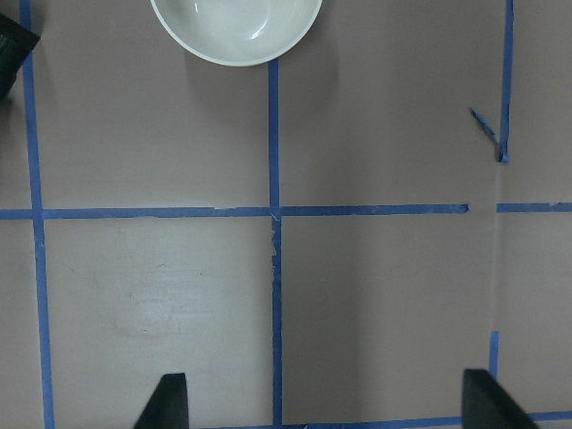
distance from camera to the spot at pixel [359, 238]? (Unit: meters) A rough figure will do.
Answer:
Depth: 0.48 meters.
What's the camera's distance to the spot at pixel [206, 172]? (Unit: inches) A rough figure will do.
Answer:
About 18 inches from the camera.
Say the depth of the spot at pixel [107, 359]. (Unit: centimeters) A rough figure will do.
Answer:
It's about 47 centimeters away.
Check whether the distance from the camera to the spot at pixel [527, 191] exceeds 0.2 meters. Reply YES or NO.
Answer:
YES
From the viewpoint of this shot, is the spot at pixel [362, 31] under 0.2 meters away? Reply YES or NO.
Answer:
NO
